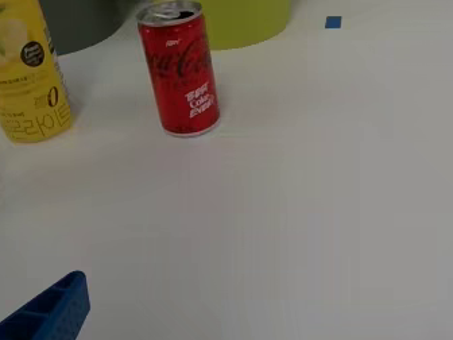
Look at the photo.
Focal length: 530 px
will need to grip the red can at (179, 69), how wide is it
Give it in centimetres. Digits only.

5.0

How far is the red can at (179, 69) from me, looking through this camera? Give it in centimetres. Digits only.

41.4

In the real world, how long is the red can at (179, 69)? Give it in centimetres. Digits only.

11.2

